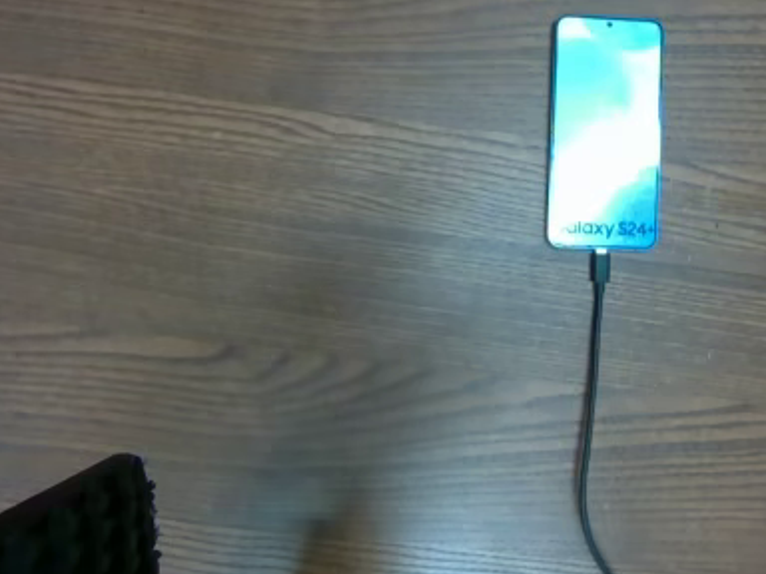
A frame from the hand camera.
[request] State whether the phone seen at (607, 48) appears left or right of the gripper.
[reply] right
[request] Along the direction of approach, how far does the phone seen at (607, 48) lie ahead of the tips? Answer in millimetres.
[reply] 388 mm
